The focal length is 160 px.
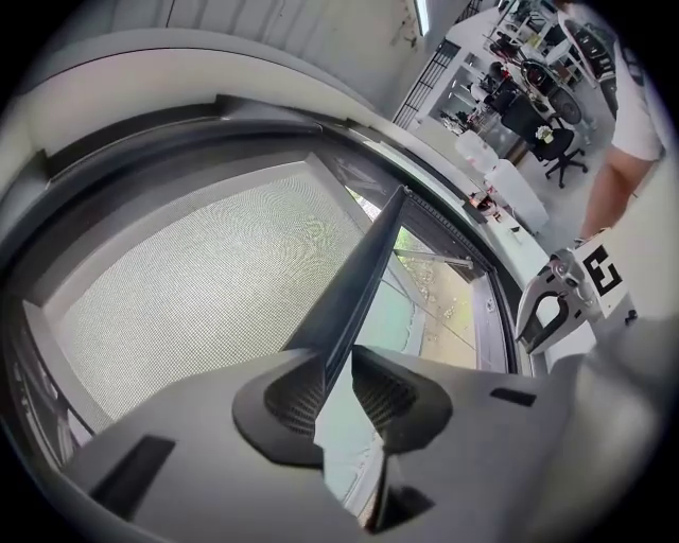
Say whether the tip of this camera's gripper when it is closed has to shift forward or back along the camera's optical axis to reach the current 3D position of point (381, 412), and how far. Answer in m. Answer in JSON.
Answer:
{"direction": "back", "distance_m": 0.031}

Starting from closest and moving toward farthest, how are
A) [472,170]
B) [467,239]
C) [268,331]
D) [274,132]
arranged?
[268,331] < [274,132] < [467,239] < [472,170]

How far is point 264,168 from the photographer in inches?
14.77

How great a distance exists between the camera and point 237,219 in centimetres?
29.8

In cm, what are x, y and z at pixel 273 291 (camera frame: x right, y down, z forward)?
(-12.8, 4.4, 30.4)

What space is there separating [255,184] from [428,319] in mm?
750

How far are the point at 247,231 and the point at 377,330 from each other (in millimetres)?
428

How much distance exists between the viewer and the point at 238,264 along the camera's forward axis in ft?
0.903

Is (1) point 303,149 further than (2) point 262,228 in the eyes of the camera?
Yes

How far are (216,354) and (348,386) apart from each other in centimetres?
28.2

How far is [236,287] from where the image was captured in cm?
25.9

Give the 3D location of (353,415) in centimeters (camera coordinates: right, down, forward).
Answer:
(3.9, 34.8, 30.1)

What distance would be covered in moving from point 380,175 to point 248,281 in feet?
1.550

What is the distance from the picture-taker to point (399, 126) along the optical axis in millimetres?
2064

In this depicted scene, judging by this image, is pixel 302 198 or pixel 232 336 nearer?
pixel 232 336

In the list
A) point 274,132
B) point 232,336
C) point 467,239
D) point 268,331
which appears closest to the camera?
point 232,336

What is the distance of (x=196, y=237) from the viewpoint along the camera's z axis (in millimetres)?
236

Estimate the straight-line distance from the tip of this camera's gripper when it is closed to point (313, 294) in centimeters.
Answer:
25.8

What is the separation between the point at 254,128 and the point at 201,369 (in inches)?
18.61

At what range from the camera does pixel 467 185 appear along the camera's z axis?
207.5cm

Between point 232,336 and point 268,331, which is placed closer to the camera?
point 232,336

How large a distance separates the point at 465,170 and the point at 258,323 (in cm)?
326.5

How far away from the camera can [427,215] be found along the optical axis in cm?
46.1

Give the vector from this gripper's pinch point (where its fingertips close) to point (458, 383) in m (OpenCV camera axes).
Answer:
(0.043, -0.005, -0.061)

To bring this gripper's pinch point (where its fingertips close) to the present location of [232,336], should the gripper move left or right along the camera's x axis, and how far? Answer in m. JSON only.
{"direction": "left", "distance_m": 0.183}

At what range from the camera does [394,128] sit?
212.5 centimetres

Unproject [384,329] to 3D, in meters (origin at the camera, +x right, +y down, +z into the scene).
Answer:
(0.148, 0.189, 0.474)
